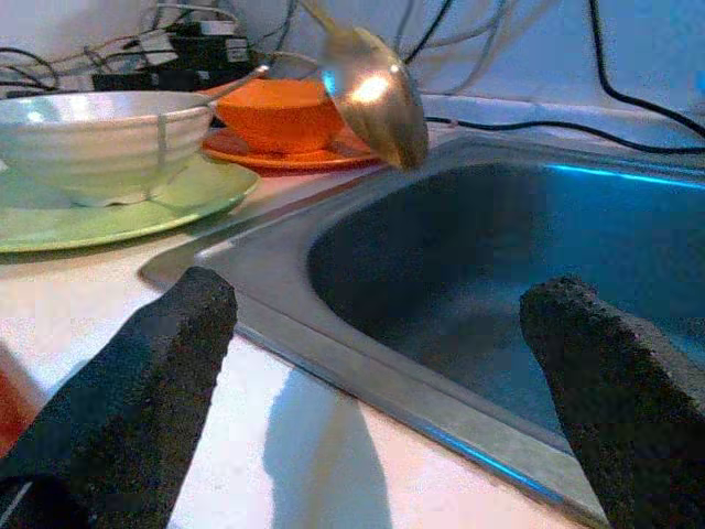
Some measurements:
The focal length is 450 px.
the surface at x=475, y=243 → the surface at x=642, y=61 length (meters): 0.244
d(the surface at x=485, y=185, the surface at x=459, y=173) (meters): 0.034
depth at the surface at x=599, y=186 (meters): 0.422
the surface at x=459, y=173 depth (meters): 0.441
